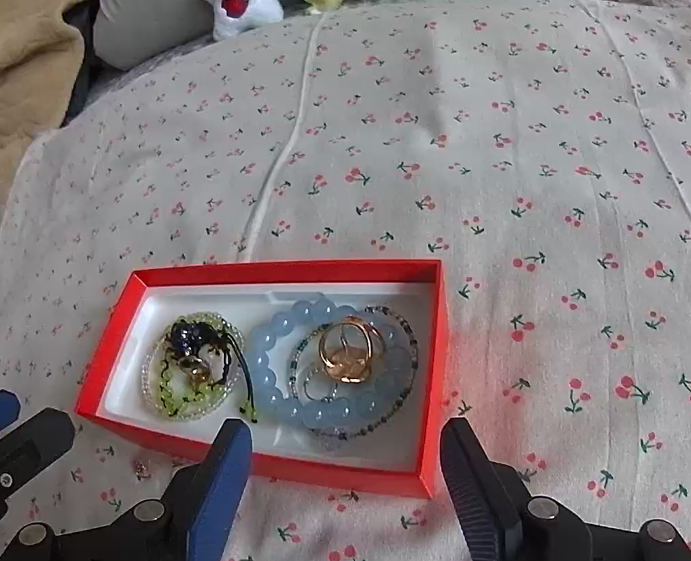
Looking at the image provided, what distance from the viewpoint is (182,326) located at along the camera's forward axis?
20.0cm

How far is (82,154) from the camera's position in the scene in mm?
497

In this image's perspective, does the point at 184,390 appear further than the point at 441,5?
No

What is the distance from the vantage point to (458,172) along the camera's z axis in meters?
0.262

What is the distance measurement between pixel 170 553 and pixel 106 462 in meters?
0.206

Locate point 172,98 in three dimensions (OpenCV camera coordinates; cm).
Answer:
(-20.5, -22.2, 44.1)

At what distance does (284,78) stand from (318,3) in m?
0.239

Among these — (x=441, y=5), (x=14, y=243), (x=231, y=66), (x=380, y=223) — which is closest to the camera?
(x=380, y=223)

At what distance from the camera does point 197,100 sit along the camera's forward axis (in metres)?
0.422

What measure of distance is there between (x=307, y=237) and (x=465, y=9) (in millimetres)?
297

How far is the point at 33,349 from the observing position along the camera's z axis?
12.20 inches

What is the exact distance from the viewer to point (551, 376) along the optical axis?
18.1cm

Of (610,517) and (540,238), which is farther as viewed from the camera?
(540,238)

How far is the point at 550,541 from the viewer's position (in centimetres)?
5.6

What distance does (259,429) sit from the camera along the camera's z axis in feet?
0.579

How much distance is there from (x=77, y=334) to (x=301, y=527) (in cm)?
24.8

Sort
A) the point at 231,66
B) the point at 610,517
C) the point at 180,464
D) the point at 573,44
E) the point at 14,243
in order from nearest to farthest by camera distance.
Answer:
the point at 610,517 < the point at 180,464 < the point at 573,44 < the point at 231,66 < the point at 14,243

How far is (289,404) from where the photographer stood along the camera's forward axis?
170 millimetres

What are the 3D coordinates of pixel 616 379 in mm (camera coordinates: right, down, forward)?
(130, 45, 168)

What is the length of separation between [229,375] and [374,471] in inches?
3.61

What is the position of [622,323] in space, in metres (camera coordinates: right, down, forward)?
(0.143, 0.019, 0.182)

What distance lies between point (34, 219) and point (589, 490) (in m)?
0.715

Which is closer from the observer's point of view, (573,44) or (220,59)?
(573,44)
